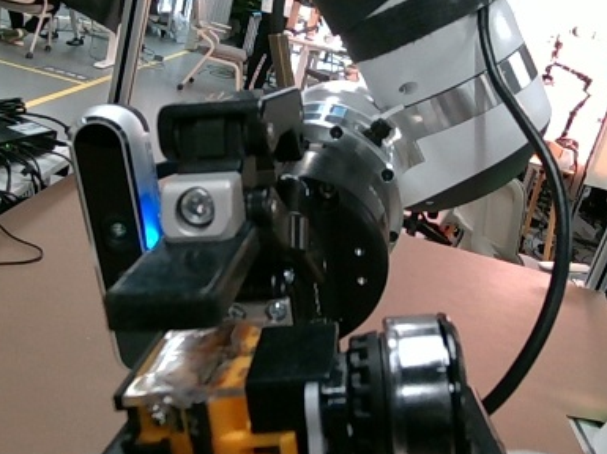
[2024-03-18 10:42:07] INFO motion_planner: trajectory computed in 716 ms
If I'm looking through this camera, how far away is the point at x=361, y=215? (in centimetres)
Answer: 25.2 centimeters
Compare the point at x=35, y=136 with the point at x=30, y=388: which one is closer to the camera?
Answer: The point at x=30, y=388
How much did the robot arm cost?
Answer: Can't tell from the photo.
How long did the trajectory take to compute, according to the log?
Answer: The trajectory took 716 ms to compute.
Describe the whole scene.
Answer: A white and silver robot arm with a black cable reaches over a brown tabletop, with a camera-like device glowing blue beside its wrist. In front of it are black, orange and metallic mechanical parts. Behind the table are chairs, cables, and a grey floor with yellow lines.
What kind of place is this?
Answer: A robotics lab or workshop.
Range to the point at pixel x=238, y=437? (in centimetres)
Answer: 12.3 centimeters
